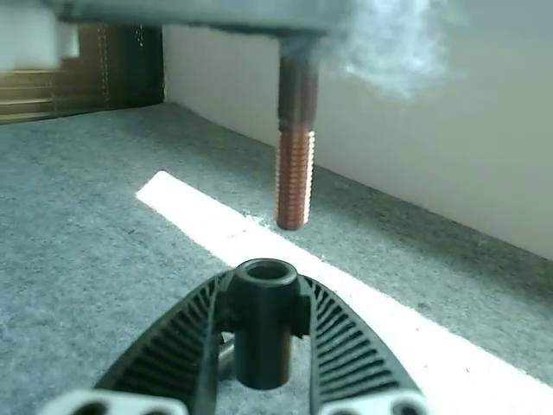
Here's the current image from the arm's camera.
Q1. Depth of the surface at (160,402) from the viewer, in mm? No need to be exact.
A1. 70 mm

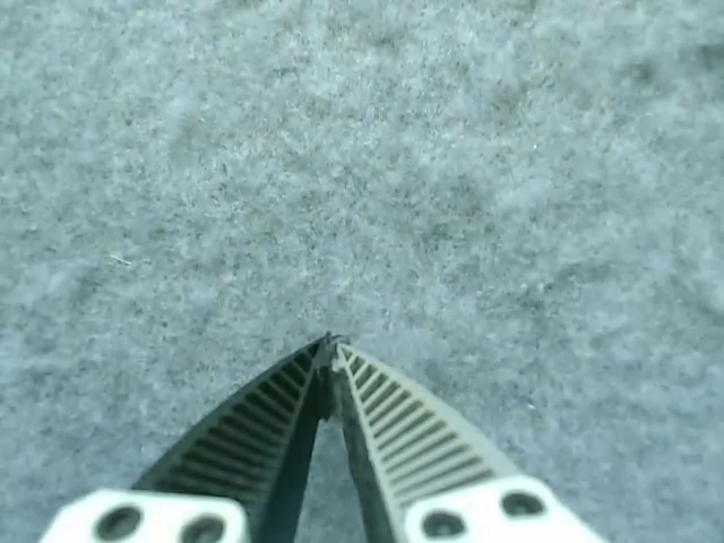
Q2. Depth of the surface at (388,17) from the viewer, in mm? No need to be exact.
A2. 145 mm

